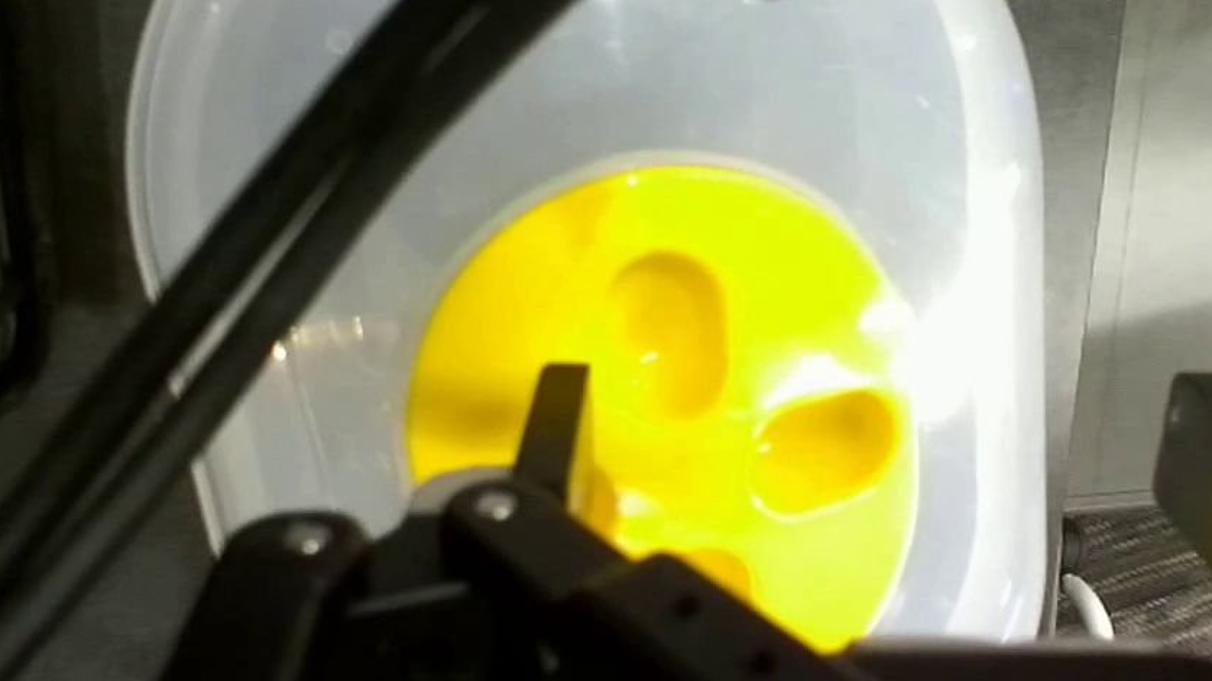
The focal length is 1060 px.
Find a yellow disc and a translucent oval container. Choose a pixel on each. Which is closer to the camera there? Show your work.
Yellow disc: at (683, 279), depth ≈ 18.1 cm
Translucent oval container: at (838, 87), depth ≈ 26.6 cm
Depths: 18.1 < 26.6
Answer: yellow disc
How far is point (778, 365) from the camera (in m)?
0.183
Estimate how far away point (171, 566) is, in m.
0.284
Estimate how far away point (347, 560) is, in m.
0.104
